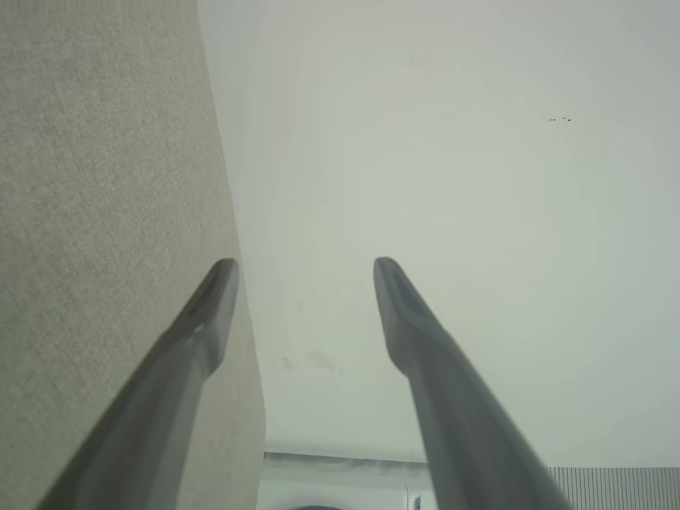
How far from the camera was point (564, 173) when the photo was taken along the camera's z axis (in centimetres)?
62.8

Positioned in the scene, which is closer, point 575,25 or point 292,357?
point 575,25

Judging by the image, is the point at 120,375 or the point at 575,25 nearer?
the point at 120,375

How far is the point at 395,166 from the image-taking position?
623 millimetres

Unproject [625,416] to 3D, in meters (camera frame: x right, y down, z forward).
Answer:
(0.780, 0.442, 0.975)

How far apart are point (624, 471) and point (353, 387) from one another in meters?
0.784

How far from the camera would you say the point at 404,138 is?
0.592 m

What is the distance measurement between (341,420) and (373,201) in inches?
30.18

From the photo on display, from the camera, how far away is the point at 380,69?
530 millimetres

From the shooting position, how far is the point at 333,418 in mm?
1102

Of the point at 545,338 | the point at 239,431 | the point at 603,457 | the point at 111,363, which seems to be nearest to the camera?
the point at 111,363

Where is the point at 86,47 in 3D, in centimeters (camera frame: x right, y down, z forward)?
(-11.7, -9.7, 14.7)

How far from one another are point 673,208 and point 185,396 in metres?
0.892

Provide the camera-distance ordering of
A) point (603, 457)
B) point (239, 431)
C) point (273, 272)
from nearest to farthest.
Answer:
point (239, 431)
point (273, 272)
point (603, 457)

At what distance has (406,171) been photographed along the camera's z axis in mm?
628

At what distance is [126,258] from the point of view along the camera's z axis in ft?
0.609

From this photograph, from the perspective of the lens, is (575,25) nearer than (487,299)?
Yes

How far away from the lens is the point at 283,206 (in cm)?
67.3

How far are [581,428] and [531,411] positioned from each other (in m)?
0.159

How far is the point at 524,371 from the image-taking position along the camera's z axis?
925mm

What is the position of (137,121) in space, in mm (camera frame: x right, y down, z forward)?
(-116, -77, 188)

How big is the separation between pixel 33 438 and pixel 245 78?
21.31 inches

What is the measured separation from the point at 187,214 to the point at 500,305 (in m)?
0.739
